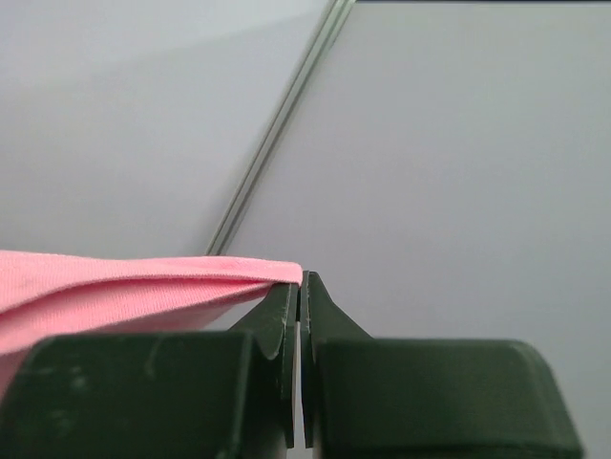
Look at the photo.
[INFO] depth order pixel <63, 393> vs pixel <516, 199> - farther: pixel <516, 199>
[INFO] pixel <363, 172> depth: 0.544 m
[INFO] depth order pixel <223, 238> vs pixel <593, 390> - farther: pixel <223, 238>
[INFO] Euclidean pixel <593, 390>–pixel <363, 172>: 0.357 m
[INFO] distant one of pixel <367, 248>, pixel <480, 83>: pixel <367, 248>
